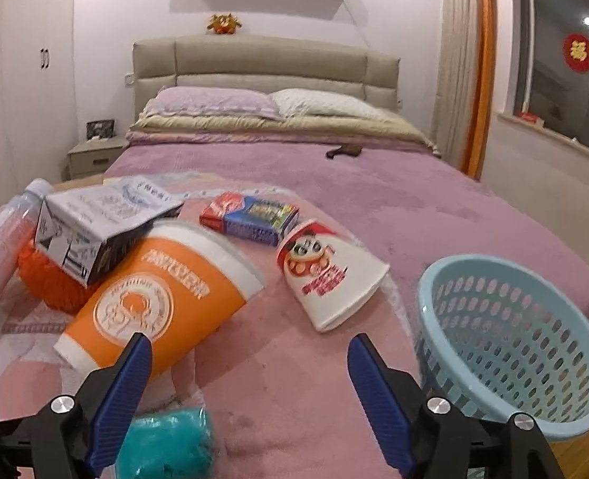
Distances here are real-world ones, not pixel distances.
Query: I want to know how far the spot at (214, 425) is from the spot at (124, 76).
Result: approx 242.6 centimetres
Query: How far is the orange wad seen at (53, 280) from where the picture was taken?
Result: The depth is 18.4 centimetres.
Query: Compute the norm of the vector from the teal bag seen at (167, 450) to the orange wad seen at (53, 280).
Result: ~15.4 centimetres
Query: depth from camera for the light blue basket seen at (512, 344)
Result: 37.7 centimetres, roughly.
